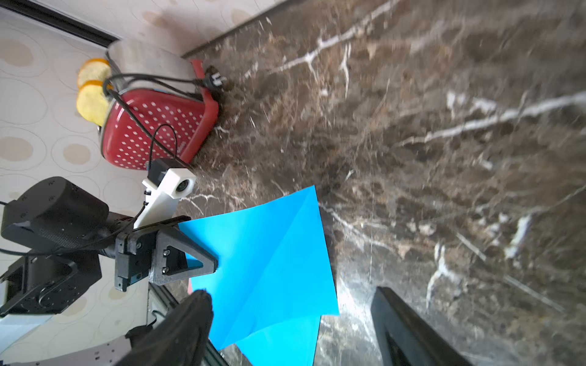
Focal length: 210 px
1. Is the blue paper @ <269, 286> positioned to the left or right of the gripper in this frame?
left
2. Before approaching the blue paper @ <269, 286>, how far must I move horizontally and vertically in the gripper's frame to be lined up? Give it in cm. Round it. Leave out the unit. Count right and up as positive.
-3, -12
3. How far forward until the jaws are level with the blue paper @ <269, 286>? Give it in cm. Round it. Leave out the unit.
10
